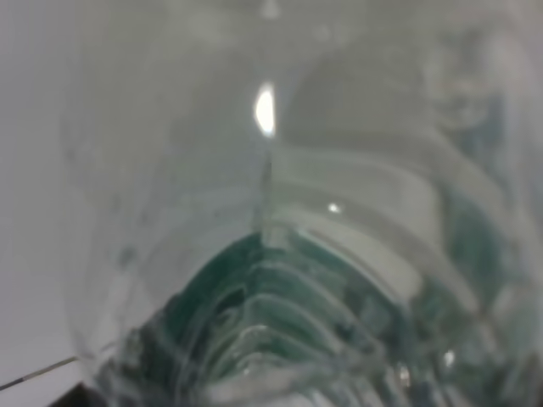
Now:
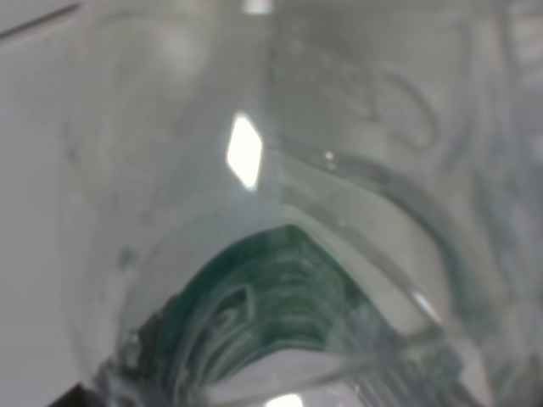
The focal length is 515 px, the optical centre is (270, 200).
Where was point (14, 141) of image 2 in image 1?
out of view
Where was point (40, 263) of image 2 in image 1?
out of view
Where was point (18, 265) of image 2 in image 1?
out of view
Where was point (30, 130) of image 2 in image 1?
out of view
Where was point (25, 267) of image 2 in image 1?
out of view
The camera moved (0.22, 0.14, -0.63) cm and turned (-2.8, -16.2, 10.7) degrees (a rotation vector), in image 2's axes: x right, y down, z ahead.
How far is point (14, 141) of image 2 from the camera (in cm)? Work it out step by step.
In image 1: out of view, so can't triangulate
Depth ≈ 30.2 cm
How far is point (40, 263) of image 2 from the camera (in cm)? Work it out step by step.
In image 1: out of view, so can't triangulate
Depth ≈ 29.5 cm
